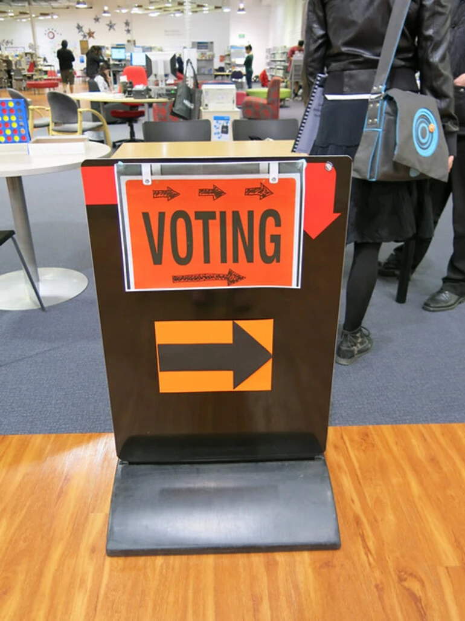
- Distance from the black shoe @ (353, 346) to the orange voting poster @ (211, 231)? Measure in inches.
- 48.0 inches
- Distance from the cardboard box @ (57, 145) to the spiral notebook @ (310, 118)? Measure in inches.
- 47.2 inches
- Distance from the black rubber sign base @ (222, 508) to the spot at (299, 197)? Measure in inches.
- 34.6 inches
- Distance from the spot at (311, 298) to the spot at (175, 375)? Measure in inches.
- 16.5 inches
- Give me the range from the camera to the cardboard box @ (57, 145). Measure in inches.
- 120.6 inches
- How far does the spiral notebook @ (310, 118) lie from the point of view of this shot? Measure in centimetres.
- 249.9 centimetres
